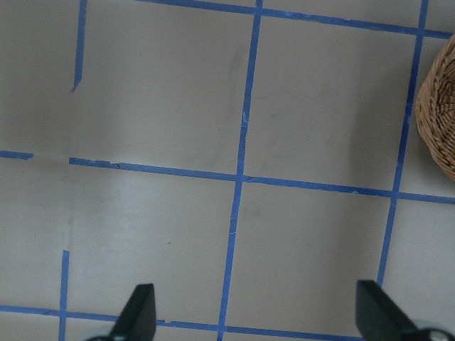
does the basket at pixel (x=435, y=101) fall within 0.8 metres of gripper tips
Yes.
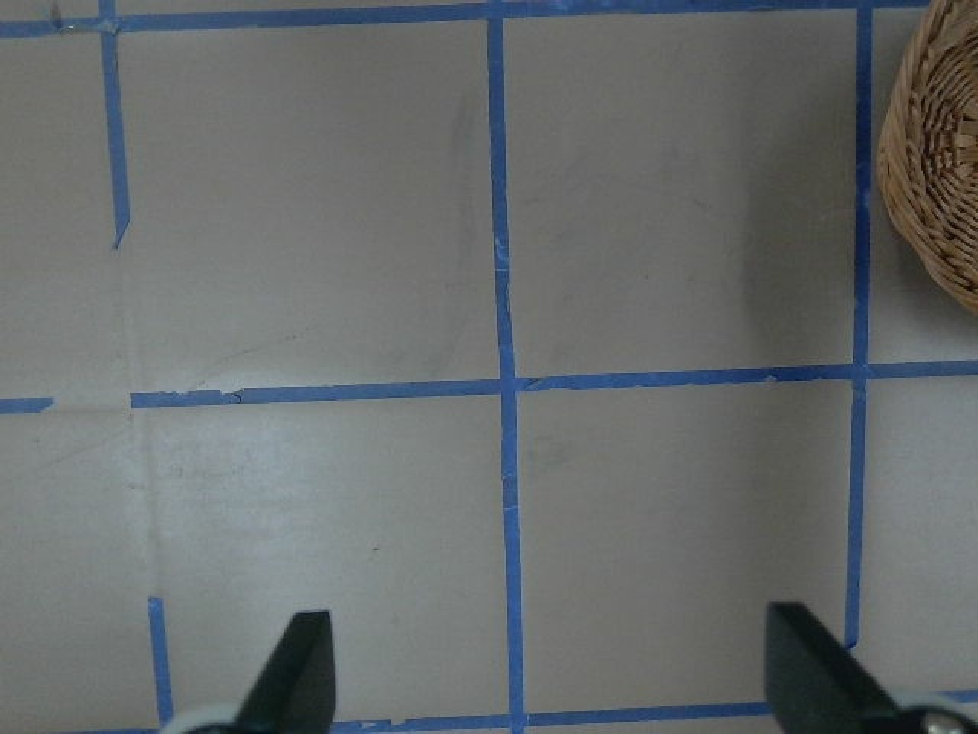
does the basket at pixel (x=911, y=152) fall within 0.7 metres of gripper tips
Yes.
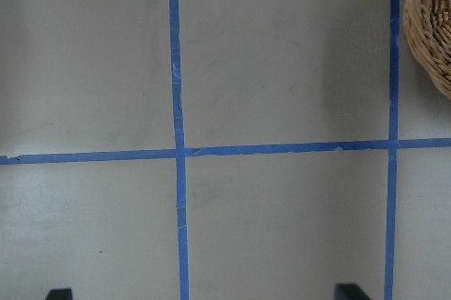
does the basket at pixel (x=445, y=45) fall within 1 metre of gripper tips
Yes.
